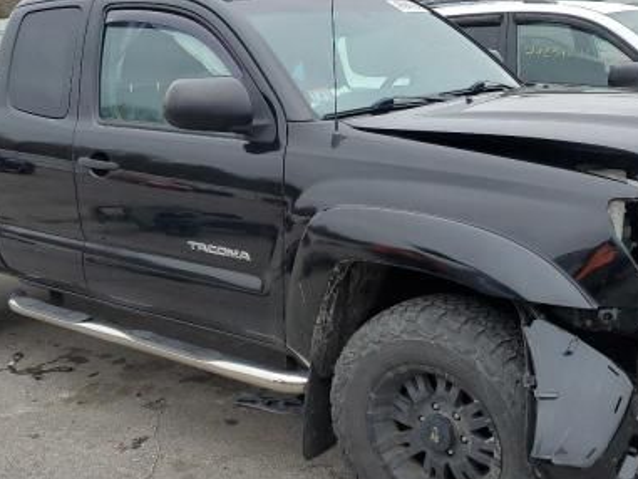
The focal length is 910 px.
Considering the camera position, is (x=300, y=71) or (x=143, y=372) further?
(x=143, y=372)

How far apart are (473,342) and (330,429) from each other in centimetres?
79

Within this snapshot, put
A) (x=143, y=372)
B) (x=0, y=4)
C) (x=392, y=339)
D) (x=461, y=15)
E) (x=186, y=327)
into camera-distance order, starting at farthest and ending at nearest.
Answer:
(x=0, y=4) > (x=461, y=15) > (x=143, y=372) > (x=186, y=327) > (x=392, y=339)

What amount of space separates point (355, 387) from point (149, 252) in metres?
1.15

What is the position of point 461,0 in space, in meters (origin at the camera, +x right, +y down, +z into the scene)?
(1.16, -1.94, 7.47)

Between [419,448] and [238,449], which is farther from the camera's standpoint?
[238,449]

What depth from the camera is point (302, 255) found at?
3.10 metres

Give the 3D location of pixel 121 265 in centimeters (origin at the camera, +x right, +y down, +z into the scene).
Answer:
(-84, 11, 383)

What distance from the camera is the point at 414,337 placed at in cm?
287

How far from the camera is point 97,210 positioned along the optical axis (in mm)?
3849

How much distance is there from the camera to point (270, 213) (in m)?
3.25

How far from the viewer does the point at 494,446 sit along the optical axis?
278cm

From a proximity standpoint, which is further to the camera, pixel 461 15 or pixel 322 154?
pixel 461 15

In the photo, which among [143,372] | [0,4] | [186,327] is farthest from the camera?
[0,4]

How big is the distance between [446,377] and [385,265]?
16.0 inches

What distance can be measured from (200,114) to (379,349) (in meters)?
1.01

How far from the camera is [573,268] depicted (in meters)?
2.54

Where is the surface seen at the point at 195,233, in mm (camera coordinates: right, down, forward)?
(-478, -22, 3492)

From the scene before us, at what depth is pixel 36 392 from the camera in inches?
179

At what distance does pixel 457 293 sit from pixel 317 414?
70 centimetres

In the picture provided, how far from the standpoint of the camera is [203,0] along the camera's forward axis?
11.8 feet

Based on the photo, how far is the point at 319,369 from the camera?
317 centimetres

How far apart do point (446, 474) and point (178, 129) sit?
166 cm
